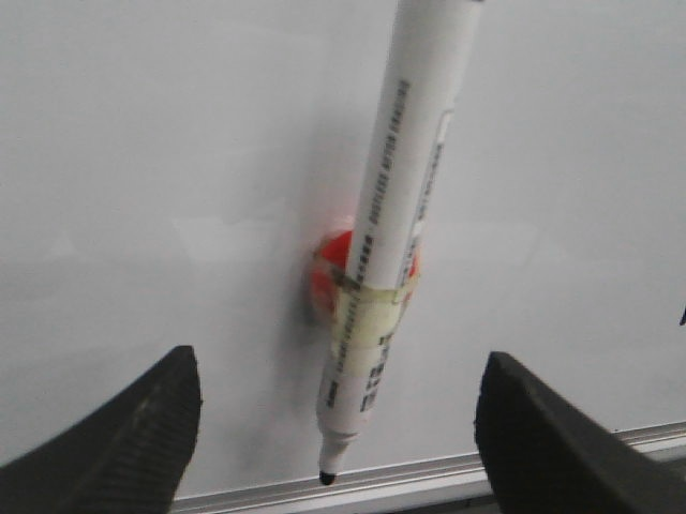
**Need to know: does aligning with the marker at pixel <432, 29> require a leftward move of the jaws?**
No

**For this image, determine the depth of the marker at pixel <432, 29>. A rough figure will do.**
91 mm

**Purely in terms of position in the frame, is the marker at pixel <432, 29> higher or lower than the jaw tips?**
Higher

